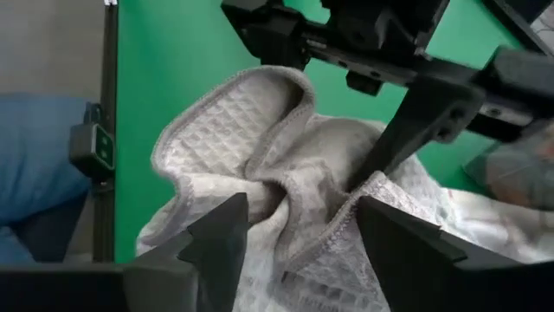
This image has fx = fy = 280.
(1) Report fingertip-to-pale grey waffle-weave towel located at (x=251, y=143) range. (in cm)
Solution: 5.5
